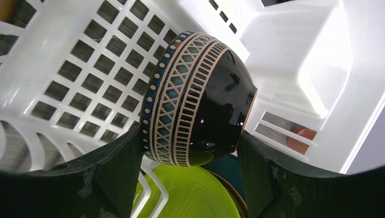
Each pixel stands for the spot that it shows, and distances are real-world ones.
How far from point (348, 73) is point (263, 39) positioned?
0.112m

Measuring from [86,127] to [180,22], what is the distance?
5.39 inches

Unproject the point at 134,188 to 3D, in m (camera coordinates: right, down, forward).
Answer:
(-0.038, 0.051, 0.125)

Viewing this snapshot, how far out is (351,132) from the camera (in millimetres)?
228

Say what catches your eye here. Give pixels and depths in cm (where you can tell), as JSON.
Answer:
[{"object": "patterned band", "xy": [200, 95]}, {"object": "green plate", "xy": [191, 191], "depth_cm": 21.0}]

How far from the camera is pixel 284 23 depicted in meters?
0.226

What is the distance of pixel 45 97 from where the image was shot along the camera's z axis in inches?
6.24

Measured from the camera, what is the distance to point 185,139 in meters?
0.118

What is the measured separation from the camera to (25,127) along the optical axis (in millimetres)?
149

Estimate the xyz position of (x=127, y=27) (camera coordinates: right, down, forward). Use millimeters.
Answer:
(-60, -75, 177)

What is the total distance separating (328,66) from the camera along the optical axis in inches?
9.60

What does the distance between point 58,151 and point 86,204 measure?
11.5cm

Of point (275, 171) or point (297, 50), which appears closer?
point (275, 171)

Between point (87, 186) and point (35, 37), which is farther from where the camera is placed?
point (35, 37)

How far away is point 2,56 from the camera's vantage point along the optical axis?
0.129m

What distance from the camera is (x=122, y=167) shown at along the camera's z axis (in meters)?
0.102

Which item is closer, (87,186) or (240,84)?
(87,186)

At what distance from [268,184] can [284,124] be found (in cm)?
22.1
